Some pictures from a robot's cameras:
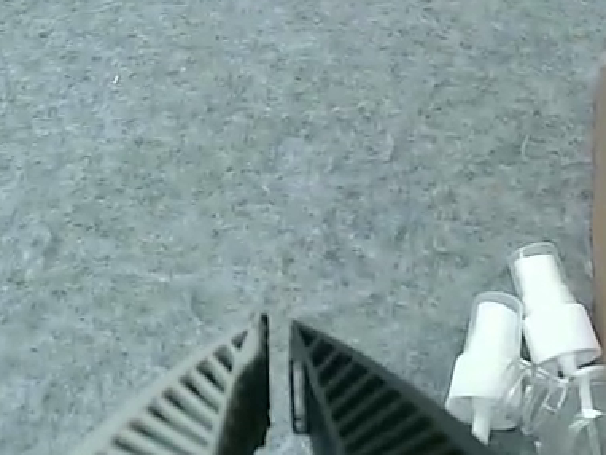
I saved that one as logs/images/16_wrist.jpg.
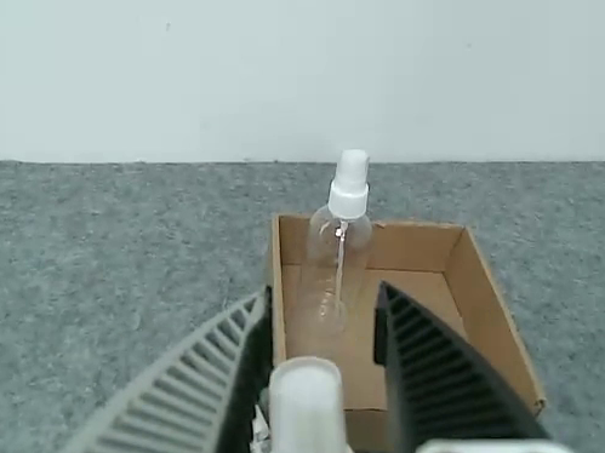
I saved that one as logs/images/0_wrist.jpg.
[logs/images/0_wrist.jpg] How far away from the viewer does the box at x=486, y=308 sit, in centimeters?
43.1 centimetres
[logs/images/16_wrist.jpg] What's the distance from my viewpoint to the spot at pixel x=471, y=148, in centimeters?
33.7 centimetres
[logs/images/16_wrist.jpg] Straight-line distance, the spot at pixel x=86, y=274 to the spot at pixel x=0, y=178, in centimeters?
6.9 centimetres
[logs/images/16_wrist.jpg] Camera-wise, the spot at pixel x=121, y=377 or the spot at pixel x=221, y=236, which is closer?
the spot at pixel x=121, y=377
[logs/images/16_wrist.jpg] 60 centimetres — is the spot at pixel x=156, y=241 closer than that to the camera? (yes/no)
yes
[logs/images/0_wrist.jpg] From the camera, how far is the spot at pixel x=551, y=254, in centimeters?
54.1 centimetres
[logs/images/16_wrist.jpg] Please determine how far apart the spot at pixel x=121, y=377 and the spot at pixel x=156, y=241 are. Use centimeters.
6.1 centimetres
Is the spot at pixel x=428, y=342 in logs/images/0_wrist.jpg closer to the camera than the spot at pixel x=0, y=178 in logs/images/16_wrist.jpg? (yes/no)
yes
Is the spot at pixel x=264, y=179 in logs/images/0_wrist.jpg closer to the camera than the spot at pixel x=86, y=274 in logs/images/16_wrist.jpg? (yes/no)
no
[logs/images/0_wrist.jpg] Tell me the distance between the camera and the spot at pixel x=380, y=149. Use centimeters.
64.6 centimetres
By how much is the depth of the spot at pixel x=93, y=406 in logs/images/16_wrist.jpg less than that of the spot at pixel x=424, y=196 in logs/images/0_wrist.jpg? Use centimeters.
34.6 centimetres
